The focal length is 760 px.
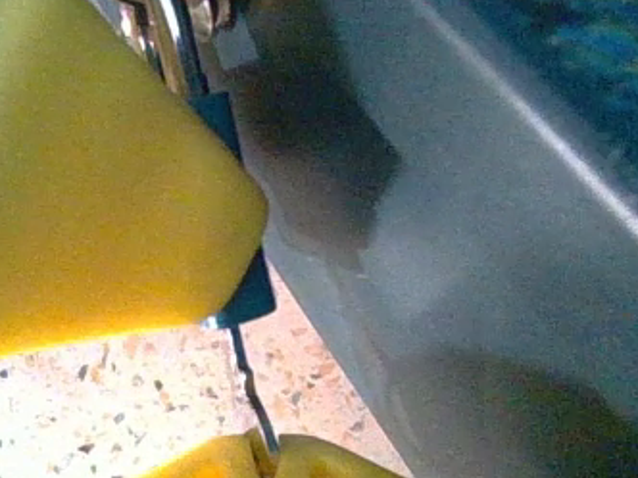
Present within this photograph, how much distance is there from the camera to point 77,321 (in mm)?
60

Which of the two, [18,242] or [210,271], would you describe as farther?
[210,271]

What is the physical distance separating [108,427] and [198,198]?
0.100m

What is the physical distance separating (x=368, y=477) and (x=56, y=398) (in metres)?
0.096

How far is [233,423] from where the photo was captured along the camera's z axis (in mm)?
147

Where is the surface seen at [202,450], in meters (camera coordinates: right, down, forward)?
(-0.013, 0.024, 0.086)

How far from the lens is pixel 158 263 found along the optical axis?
6.6 cm

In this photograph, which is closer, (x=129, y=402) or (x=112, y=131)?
(x=112, y=131)

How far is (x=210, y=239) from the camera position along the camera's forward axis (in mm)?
71

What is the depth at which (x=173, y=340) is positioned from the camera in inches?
6.06

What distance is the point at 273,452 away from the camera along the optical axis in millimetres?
86

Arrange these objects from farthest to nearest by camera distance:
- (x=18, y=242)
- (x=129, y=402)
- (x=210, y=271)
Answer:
(x=129, y=402) → (x=210, y=271) → (x=18, y=242)

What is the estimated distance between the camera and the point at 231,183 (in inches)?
2.76

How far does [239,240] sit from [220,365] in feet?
0.262

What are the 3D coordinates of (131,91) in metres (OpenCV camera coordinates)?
(-0.014, -0.011, 0.053)

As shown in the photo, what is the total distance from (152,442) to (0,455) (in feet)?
0.112

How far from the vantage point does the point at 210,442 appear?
8.9 cm
